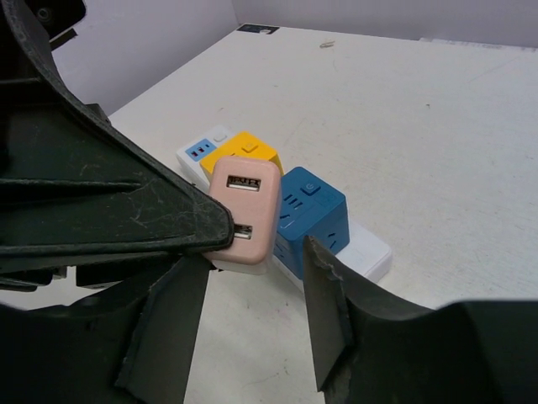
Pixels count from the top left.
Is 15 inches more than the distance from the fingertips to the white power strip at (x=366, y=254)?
Yes
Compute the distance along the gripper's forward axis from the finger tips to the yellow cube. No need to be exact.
That'd be 7 inches.
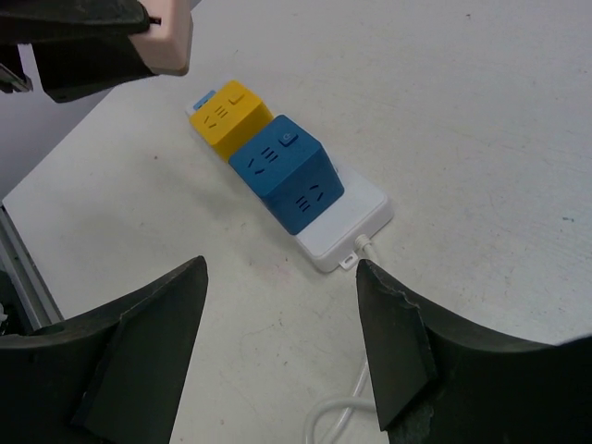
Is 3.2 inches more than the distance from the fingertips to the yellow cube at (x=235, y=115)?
No
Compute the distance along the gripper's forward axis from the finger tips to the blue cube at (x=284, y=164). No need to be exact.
That'd be 5 inches.
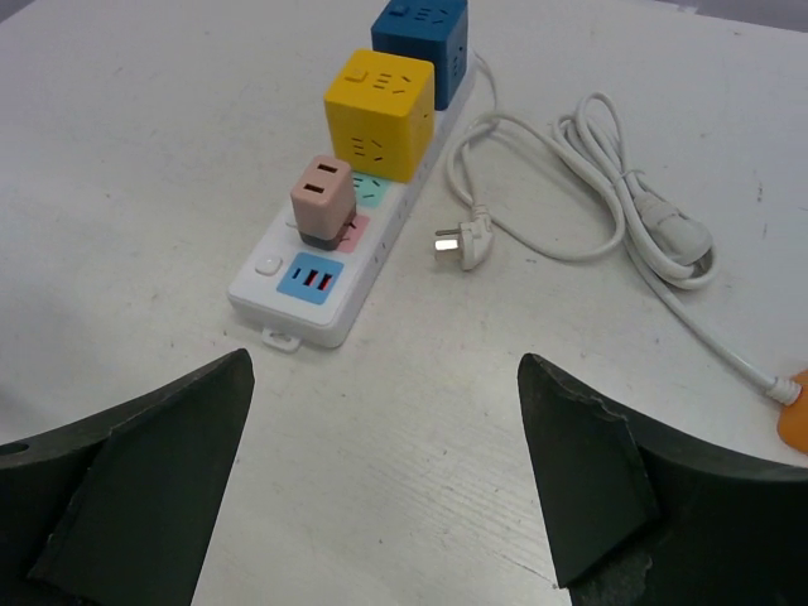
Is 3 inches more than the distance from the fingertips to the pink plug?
No
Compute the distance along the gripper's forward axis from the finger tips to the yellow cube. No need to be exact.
That'd be 9 inches.
